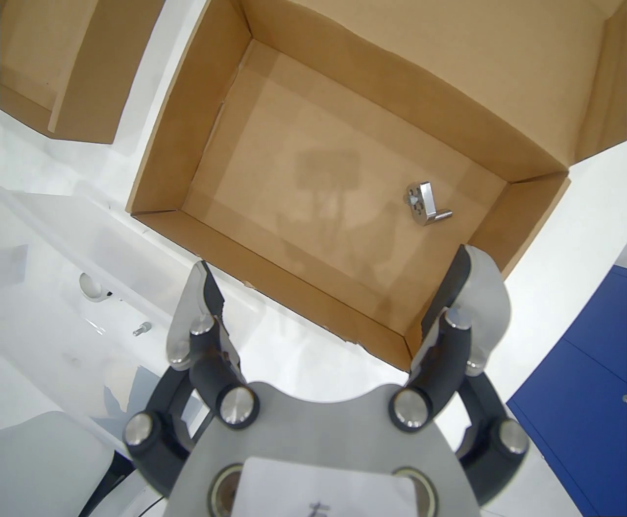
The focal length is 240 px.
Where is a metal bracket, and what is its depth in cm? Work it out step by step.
Location: (426, 204)
Edges: (417, 184), (435, 221)
Size in the image = sqrt((435 - 417)**2 + (221 - 184)**2) = 41 px
Actual size ~ 4.1 cm
Distance from the camera = focal length * actual size / size in the image = 240 * 4.1 / 41 = 24.0 cm
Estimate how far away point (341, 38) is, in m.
0.180
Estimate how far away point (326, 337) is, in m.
0.289
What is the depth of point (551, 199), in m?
0.181
